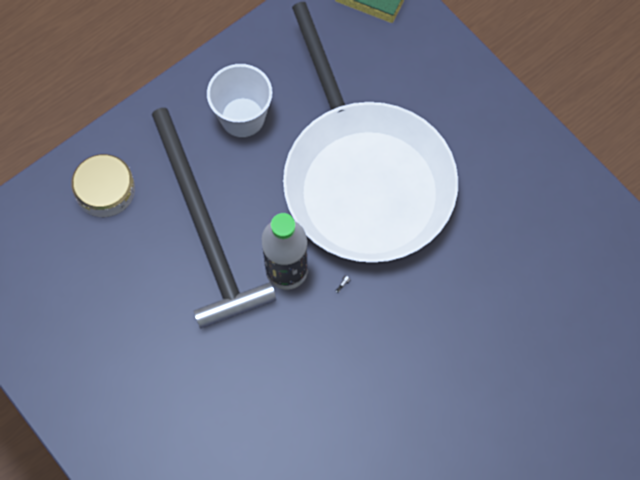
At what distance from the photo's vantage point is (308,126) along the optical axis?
5.849 feet

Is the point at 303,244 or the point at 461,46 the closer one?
the point at 303,244

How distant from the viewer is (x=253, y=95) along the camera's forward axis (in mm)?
1832

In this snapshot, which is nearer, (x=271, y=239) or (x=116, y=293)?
(x=271, y=239)

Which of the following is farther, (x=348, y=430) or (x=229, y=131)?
(x=229, y=131)

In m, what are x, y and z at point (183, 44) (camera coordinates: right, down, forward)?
(-0.276, -0.396, 2.575)

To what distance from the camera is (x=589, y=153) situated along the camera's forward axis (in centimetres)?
181.6

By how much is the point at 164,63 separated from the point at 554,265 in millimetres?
1097

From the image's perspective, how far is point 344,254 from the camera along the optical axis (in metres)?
1.72

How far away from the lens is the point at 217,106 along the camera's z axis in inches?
71.15

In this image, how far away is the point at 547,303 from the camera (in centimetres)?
173.5

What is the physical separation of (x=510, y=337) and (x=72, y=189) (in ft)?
2.08

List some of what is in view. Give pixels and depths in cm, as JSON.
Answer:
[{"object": "bottle", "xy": [285, 252], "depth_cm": 162.6}, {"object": "can", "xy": [103, 185], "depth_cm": 176.2}]

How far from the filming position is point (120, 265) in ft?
5.76

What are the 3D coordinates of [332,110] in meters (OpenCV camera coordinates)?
(0.018, -0.182, 1.792)

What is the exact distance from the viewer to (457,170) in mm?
1807

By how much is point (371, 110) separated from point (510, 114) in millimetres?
206

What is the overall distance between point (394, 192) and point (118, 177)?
386 mm
